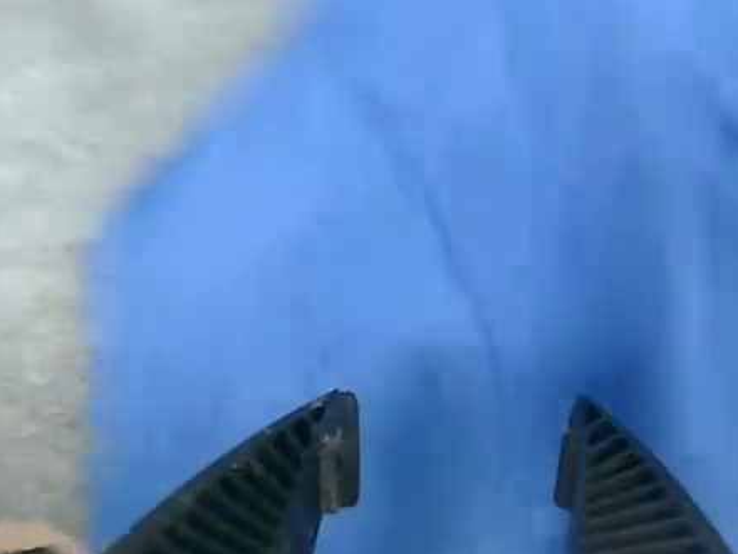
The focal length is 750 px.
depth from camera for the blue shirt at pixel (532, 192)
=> ~167 millimeters
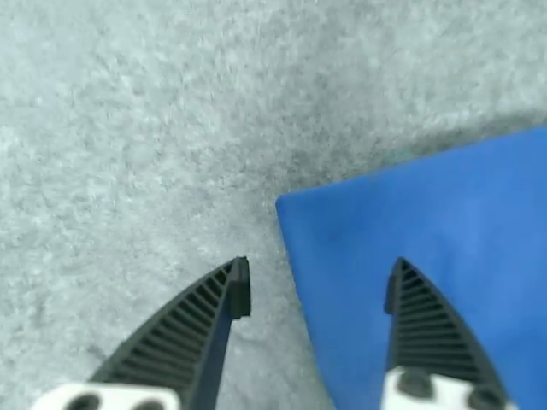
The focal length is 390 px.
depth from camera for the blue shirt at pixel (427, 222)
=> ~205 millimeters
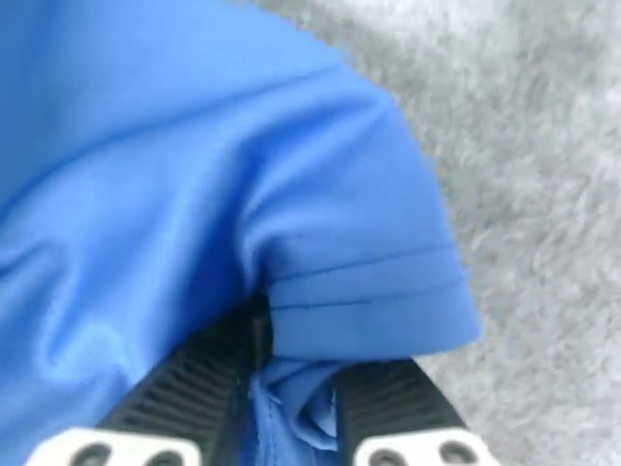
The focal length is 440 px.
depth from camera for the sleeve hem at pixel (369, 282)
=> ~101 millimeters
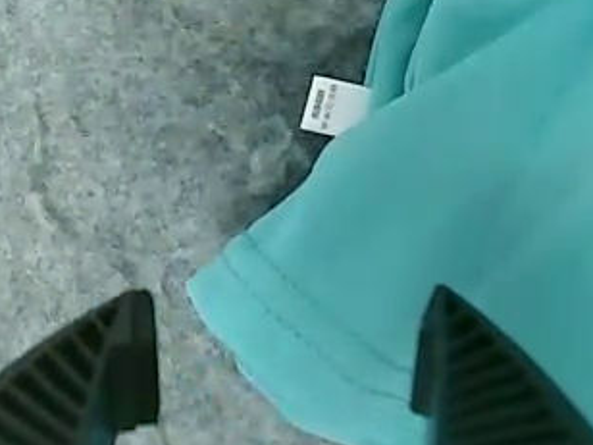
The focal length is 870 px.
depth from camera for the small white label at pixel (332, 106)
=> ~218 millimeters
